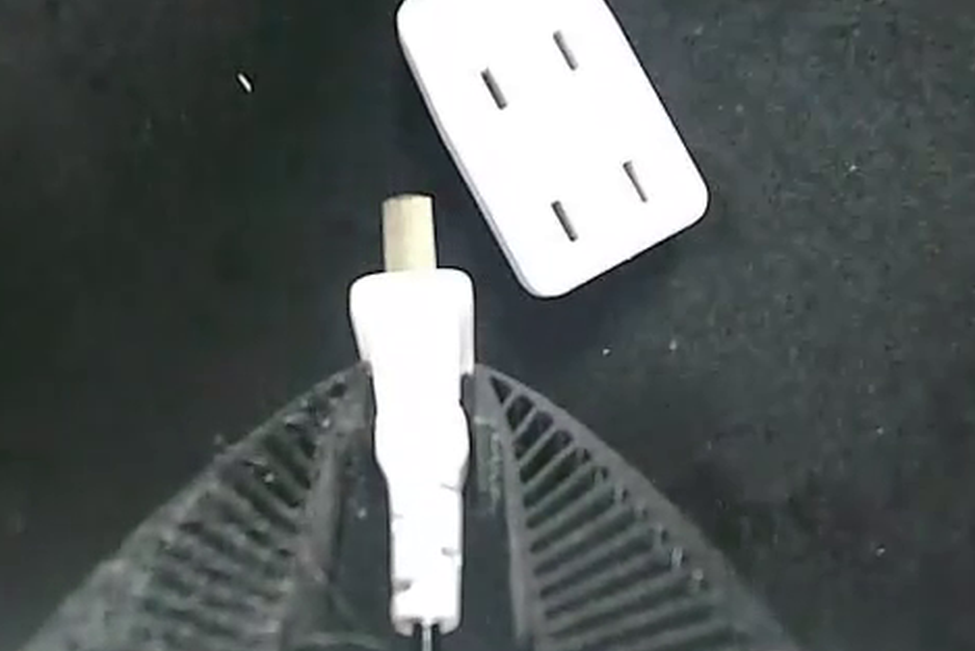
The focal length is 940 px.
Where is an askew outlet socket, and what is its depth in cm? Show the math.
Pixel: (547, 138)
Opposite edges: (448, 144), (629, 46)
Size in the image = √((629 - 448)² + (144 - 46)²) = 206 px
Physical size ≈ 2.9 cm
Depth = focal length × physical size / size in the image = 940 × 2.9 / 206 = 13.2 cm
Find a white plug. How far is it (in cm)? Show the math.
Pixel: (414, 387)
Opposite edges: (408, 194), (420, 626)
Size in the image = √((420 - 408)² + (626 - 194)²) = 432 px
Physical size ≈ 5.7 cm
Depth = focal length × physical size / size in the image = 940 × 5.7 / 432 = 12.4 cm
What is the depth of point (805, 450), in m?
0.157
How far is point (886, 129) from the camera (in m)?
0.156
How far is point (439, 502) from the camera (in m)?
0.117
